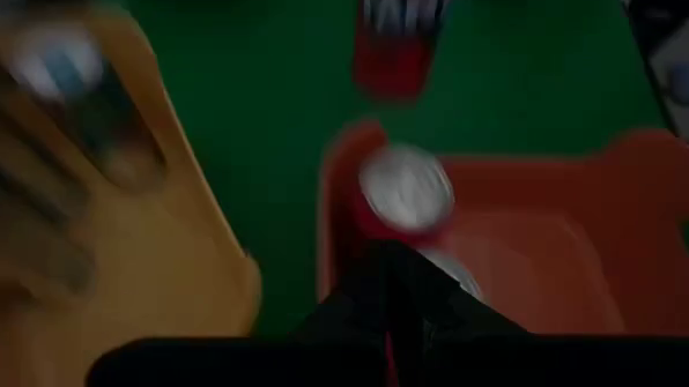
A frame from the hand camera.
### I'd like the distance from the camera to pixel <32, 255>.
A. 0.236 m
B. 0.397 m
A. 0.236 m

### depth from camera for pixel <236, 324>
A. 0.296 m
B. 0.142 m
A. 0.296 m

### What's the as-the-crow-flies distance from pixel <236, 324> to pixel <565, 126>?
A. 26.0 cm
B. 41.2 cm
B. 41.2 cm

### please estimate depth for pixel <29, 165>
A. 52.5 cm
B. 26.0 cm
B. 26.0 cm

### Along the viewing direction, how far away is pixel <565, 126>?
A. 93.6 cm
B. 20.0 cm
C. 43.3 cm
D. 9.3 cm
C. 43.3 cm

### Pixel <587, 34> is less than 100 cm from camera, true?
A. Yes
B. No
A. Yes

